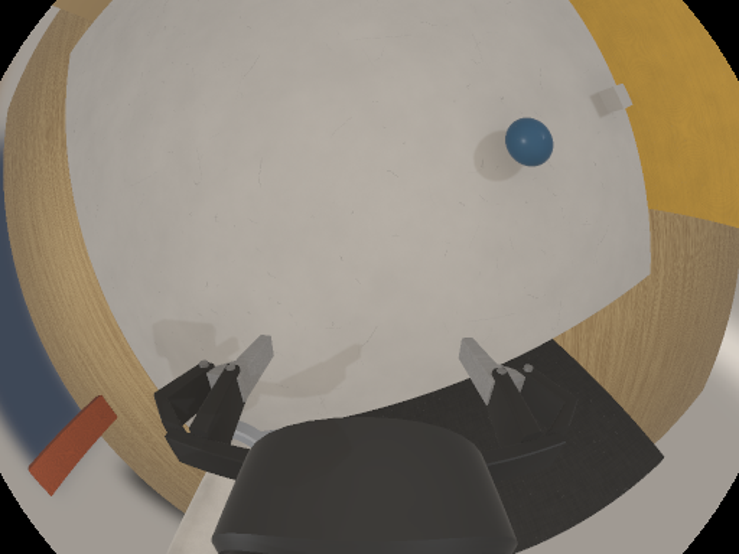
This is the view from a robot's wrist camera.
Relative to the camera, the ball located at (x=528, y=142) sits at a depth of 0.143 meters.
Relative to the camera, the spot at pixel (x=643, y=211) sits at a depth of 0.180 meters.
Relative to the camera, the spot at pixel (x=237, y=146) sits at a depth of 0.181 meters.
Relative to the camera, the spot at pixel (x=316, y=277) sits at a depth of 0.213 meters.
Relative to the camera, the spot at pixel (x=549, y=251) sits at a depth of 0.201 meters.
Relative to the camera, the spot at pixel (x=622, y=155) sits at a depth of 0.165 meters.
